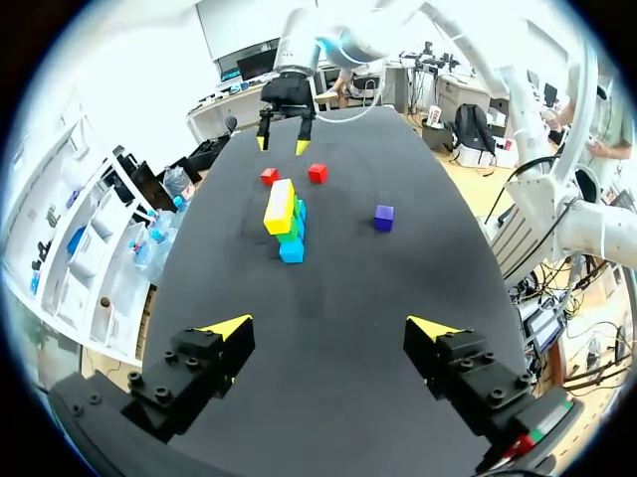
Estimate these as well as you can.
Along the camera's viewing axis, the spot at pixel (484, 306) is 243 mm out.
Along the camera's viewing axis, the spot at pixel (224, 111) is 2573 mm out.
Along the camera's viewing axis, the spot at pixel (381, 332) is 257 mm out.
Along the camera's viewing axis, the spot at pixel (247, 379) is 237 mm out.
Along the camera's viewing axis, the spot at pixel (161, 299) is 330 mm out.
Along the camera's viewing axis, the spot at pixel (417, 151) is 487 mm out.
